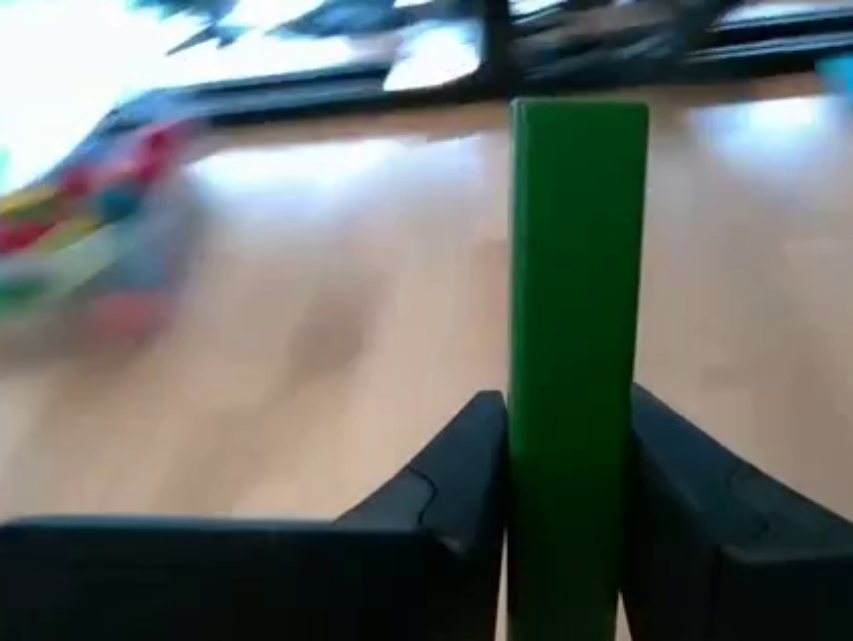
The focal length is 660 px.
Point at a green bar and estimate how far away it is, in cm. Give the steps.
Position in the image: (577, 138)
Edges: (509, 377), (630, 379)
Size in pixels = √((630 - 509)² + (379 - 377)²) = 121 px
Real size ≈ 1.5 cm
Depth = focal length · real size / size in pixels = 660 · 1.5 / 121 = 8.2 cm
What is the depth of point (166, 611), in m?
0.04
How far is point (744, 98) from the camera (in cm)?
50.6
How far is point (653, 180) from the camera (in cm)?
44.4
